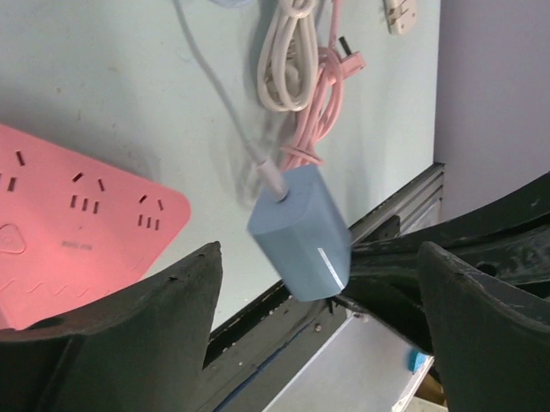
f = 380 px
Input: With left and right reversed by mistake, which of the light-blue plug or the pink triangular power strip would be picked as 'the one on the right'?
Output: the pink triangular power strip
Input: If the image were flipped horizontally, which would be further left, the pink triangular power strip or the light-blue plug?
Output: the light-blue plug
